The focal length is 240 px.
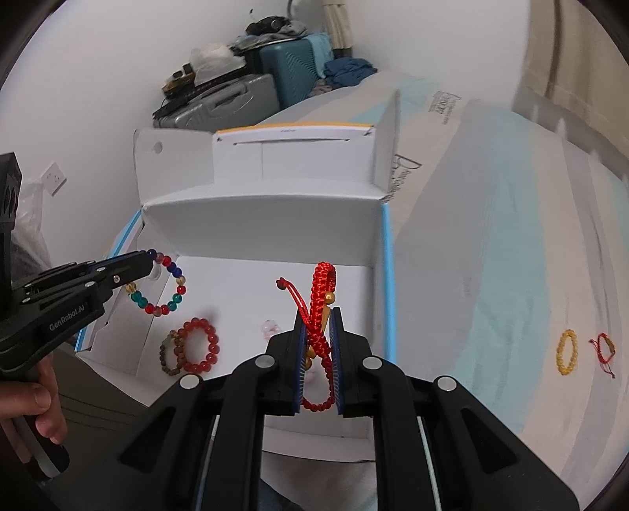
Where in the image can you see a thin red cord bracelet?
(606, 348)

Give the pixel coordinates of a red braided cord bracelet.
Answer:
[317,309]

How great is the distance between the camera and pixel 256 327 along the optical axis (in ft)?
0.955

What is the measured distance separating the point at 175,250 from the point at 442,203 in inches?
19.00

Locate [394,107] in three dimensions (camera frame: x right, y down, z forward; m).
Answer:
(0.075, -0.154, 0.209)

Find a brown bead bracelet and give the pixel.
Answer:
(169, 354)

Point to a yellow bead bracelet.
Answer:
(567, 352)

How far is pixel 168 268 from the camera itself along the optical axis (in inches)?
7.25

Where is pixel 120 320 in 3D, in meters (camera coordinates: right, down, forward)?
(-0.276, 0.089, 0.239)

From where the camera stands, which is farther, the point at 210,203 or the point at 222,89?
the point at 222,89

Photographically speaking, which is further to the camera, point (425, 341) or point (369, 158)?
point (369, 158)

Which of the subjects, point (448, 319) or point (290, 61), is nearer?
point (448, 319)

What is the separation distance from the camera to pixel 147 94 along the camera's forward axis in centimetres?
57.2

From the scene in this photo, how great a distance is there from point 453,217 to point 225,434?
0.436 meters

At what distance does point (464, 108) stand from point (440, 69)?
1.009ft

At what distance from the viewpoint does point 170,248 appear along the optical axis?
0.352m

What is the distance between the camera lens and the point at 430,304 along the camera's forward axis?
11.31 inches

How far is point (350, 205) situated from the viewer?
0.820ft

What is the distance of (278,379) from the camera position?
0.234ft

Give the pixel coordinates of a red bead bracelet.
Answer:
(199, 346)

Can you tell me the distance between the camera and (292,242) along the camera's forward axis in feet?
1.013

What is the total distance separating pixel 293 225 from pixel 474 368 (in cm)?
28.5

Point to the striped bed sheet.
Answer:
(491,236)
